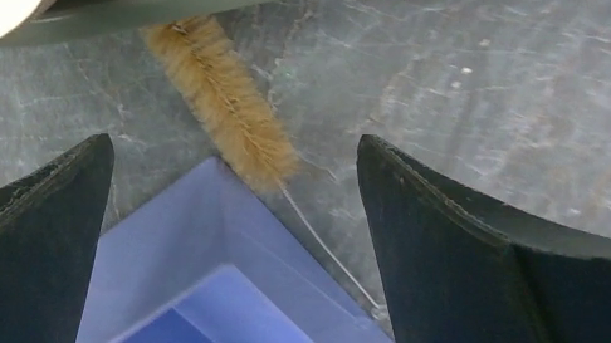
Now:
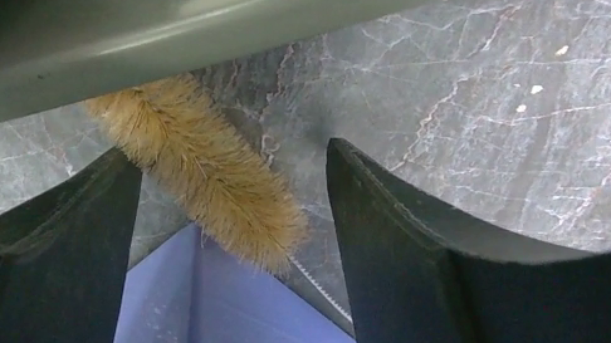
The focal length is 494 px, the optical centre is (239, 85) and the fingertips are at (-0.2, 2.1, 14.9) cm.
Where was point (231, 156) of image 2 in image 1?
[249, 100]
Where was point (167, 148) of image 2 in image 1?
[205, 88]
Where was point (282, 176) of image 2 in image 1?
[281, 124]
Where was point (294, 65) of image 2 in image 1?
[297, 39]
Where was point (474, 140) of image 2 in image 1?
[422, 106]
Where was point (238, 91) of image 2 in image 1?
[254, 55]
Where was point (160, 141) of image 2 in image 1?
[201, 82]
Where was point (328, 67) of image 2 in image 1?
[322, 42]
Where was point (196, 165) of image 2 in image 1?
[224, 104]
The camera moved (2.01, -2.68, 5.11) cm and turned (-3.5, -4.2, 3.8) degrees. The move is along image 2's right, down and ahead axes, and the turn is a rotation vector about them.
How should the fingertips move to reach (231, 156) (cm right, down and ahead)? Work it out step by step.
Match in image 1: (249, 100)
Lens distortion: small
Corrected for the turn = (249, 100) rotated by (3.5, 4.2, -3.8) degrees = (285, 68)
Shift in y = 68 − 156 = -88 px
Pixels from centre = 68 − 85 = -17 px
Depth = (focal length × move down − pixels from centre × move ahead) / shift = (494 × (-2.68) − (-17) × 5.11) / (-88) = (-1323.92 − (-86.87)) / (-88) = -1237.05 / (-88) = 14.1 cm
Right of the camera = (x − centre x) × depth / focal length = (231 − 239) × 14.1 / 494 = -0.2 cm
Down from the camera = (y − centre y) × depth / focal length = (156 − 85) × 14.1 / 494 = 2.0 cm
Offset = (right, down, depth) − fingertips = (-0.2, 2.0, 14.1) − (-0.2, 2.1, 14.9) = (0.0, -0.1, -0.8) cm
Would closing now pinch that exact spot? yes
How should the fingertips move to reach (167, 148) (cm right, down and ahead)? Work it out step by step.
Match in image 1: (205, 88)
Lens distortion: small
Corrected for the turn = (205, 88) rotated by (3.5, 4.2, -3.8) degrees = (241, 59)
Shift in y = 59 − 148 = -89 px
Pixels from centre = 59 − 85 = -26 px
Depth = (focal length × move down − pixels from centre × move ahead) / shift = (494 × (-2.68) − (-26) × 5.11) / (-89) = (-1323.92 − (-132.86)) / (-89) = -1191.06 / (-89) = 13.4 cm
Right of the camera = (x − centre x) × depth / focal length = (167 − 239) × 13.4 / 494 = -2.0 cm
Down from the camera = (y − centre y) × depth / focal length = (148 − 85) × 13.4 / 494 = 1.7 cm
Offset = (right, down, depth) − fingertips = (-2.0, 1.7, 13.4) − (-0.2, 2.1, 14.9) = (-1.8, -0.4, -1.5) cm
Would closing now pinch that exact spot? maybe
